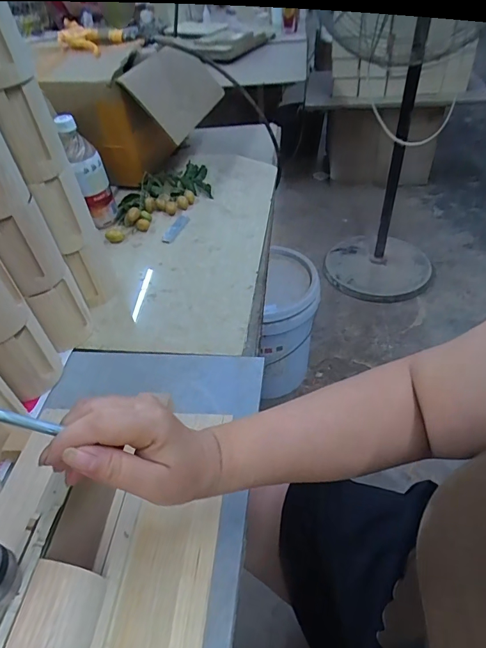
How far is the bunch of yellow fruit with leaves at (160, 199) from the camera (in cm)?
77.8
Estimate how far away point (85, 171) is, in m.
0.678
